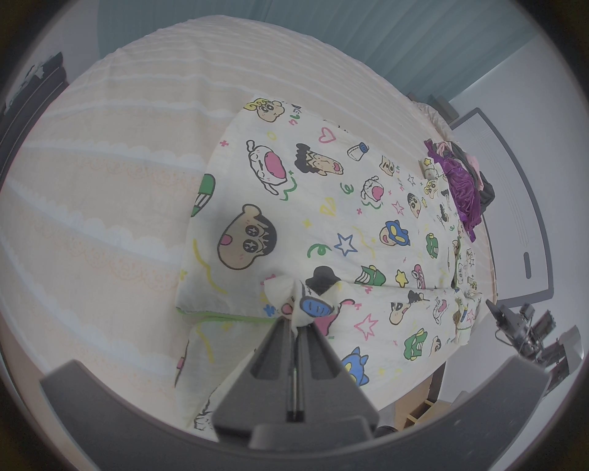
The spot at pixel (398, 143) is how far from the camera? 0.30 meters
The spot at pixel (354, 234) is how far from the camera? 0.16 meters
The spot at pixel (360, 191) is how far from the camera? 0.19 meters
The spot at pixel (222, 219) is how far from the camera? 0.11 meters
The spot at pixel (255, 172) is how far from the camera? 0.14 meters
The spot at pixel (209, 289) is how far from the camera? 0.09 meters
